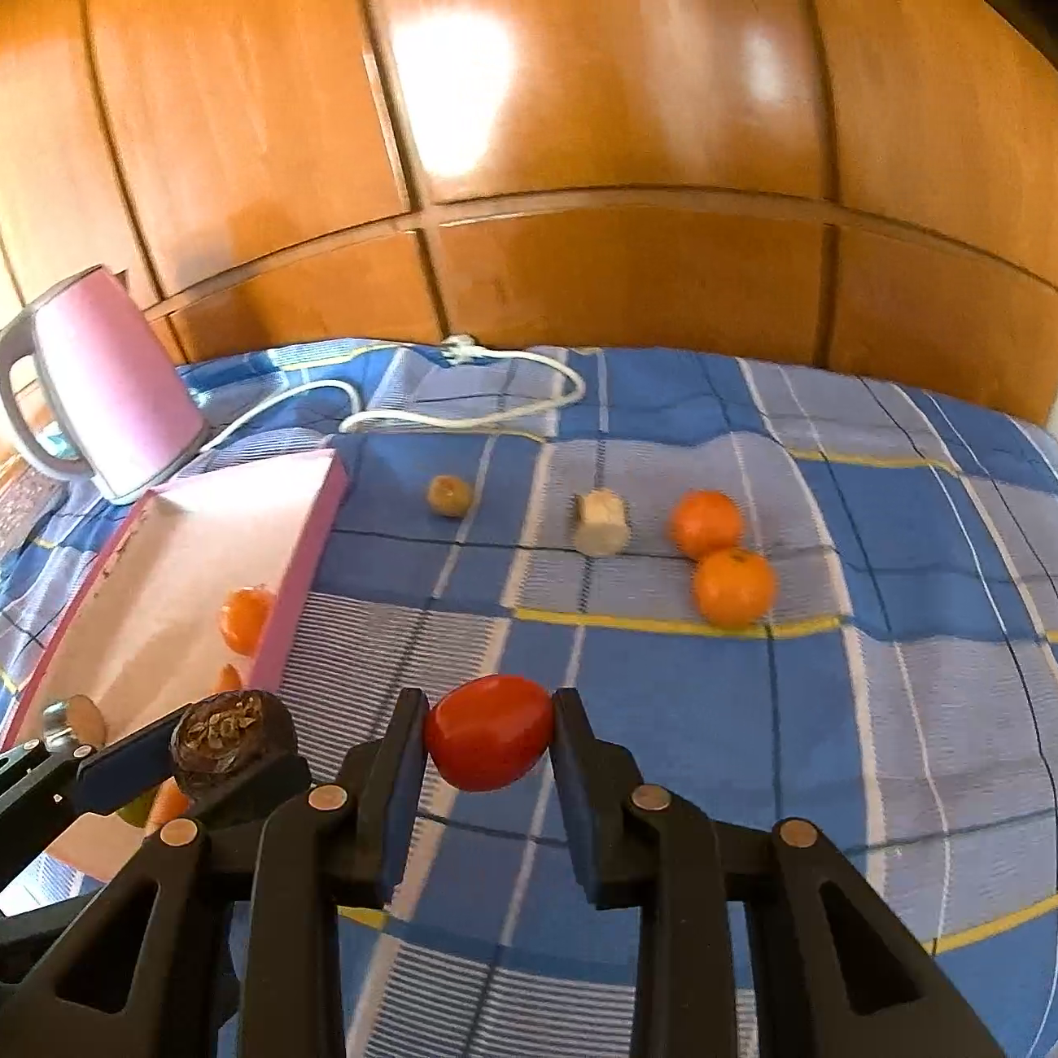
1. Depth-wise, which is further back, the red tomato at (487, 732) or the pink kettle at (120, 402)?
The pink kettle
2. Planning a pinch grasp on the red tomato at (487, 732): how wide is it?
2.9 cm
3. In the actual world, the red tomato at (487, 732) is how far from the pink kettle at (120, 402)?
47.5 cm
